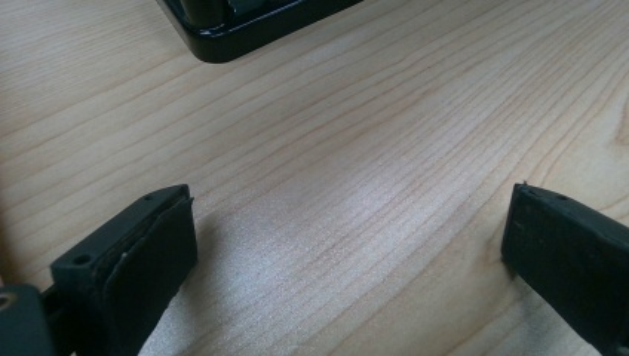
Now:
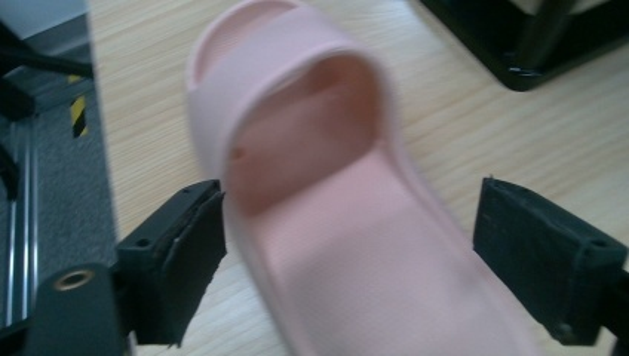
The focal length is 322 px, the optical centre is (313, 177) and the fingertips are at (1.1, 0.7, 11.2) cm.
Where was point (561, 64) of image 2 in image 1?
[265, 17]
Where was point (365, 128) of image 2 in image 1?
out of view
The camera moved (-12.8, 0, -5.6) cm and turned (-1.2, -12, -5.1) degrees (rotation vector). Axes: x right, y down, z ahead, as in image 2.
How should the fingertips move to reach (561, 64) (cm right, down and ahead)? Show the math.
In image 1: (265, 17)
Lens distortion: small
Without the rotation = (265, 17) rotated by (1.2, 12, 5.1) degrees = (347, 9)
Disparity in x = 347 - 561 = -214 px
Pixels from centre = 347 - 313 = 34 px
Depth = (focal length * move right - pixels from centre * move ahead) / disparity = (322 * (-12.8) - 34 * (-5.6)) / (-214) = (-4121.6 - (-190.4)) / (-214) = -3931.2 / (-214) = 18.4 cm
Right of the camera: about 14.4 cm
Down from the camera: about -6.5 cm
Offset = (right, down, depth) - fingertips = (14.4, -6.5, 18.4) - (1.1, 0.7, 11.2) = (13.3, -7.2, 7.2) cm
Would the fingertips close on that exact spot? no
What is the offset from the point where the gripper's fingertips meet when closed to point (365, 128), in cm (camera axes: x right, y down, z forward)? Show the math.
In image 1: out of view, so can't triangulate
Depth: about 18.5 cm
Right of the camera = (x - centre x) * depth / focal length = (365 - 313) * 18.5 / 322 = 3.0 cm
Down from the camera = (y - centre y) * depth / focal length = (128 - 177) * 18.5 / 322 = -2.8 cm
Offset = (right, down, depth) - fingertips = (3.0, -2.8, 18.5) - (1.1, 0.7, 11.2) = (1.9, -3.5, 7.3) cm
Would the fingertips close on that exact spot? no
